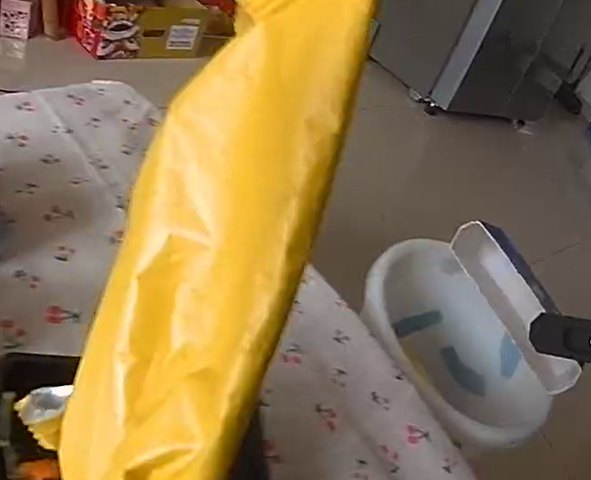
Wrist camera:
How far is the spot at pixel <504, 176> from me, looking through this camera? (Unit: meters) Answer: about 1.65m
Range to the spot at pixel <108, 379>? (Unit: meters) Answer: about 0.07m
Guess how far the spot at pixel <290, 155> is from the lens. (Unit: meters) Answer: about 0.07m
How far is the spot at pixel <420, 15> located from the spot at pixel <501, 149>? (Unit: meters) Answer: about 0.50m
